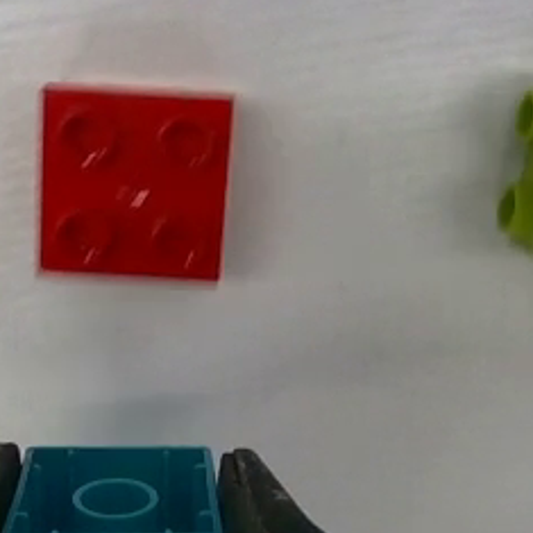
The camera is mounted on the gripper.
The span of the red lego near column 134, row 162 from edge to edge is 1.2 inches.
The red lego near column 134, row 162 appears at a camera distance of 5.6 inches.
